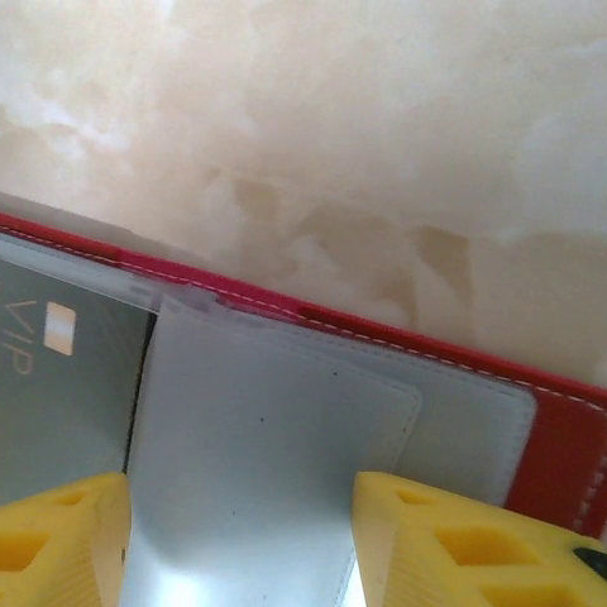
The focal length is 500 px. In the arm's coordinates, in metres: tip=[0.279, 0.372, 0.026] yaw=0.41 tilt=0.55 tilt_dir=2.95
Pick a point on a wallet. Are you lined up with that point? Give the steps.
Wallet: pixel (579, 448)
Spot straight below the gripper: (264, 472)
Offset right in the picture ≈ 0.054 m
Offset up in the picture ≈ 0.015 m
Picture right, in the arm's axes = (cos(yaw), sin(yaw)) = (cos(0.41), sin(0.41)) = (0.917, 0.399)
Picture up, in the arm's axes = (-sin(yaw), cos(yaw)) = (-0.399, 0.917)
Move = offset right * picture right + offset up * picture up = 0.054 * (0.917, 0.399) + 0.015 * (-0.399, 0.917) = (0.044, 0.035) m
New position = tip + move = (0.279, 0.372) + (0.044, 0.035) = (0.323, 0.407) m
Distance to move = sqrt(0.044^2 + 0.035^2) = 0.056 m
Lined up (within 0.02 m)? 0.056 >= 0.02, so no
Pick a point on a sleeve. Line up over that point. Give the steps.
Sleeve: pixel (263, 419)
Spot straight below the gripper: (264, 472)
Offset right in the picture ≈ 0.000 m
Offset up in the picture ≈ 0.012 m
Picture right, in the arm's axes = (cos(yaw), sin(yaw)) = (cos(0.41), sin(0.41)) = (0.917, 0.399)
Picture up, in the arm's axes = (-sin(yaw), cos(yaw)) = (-0.399, 0.917)
Move = offset right * picture right + offset up * picture up = 0.000 * (0.917, 0.399) + 0.012 * (-0.399, 0.917) = (-0.005, 0.011) m
New position = tip + move = (0.279, 0.372) + (-0.005, 0.011) = (0.274, 0.383) m
Distance to move = sqrt((-0.005)^2 + 0.011^2) = 0.012 m
Lined up before the move (within 0.02 m)? 0.012 < 0.02, so yes
